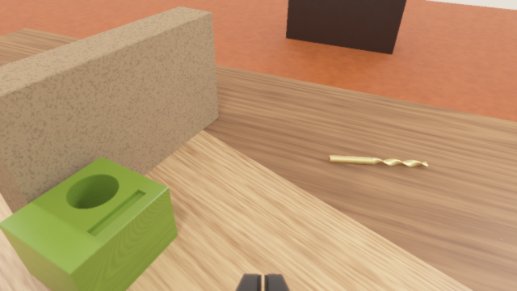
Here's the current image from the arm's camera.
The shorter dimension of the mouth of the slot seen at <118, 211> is 0.8 centimetres.
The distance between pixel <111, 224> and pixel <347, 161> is 22.5 centimetres.
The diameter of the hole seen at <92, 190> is 3.4 centimetres.
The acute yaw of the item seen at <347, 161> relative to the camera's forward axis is 87°.
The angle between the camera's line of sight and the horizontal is 36°.
